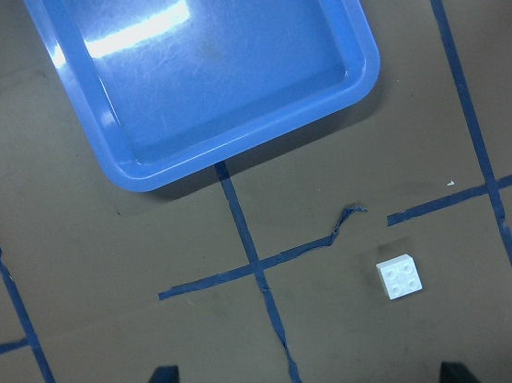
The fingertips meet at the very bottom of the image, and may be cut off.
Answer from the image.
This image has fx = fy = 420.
From the end effector fingertips to the white block it is 27 cm.
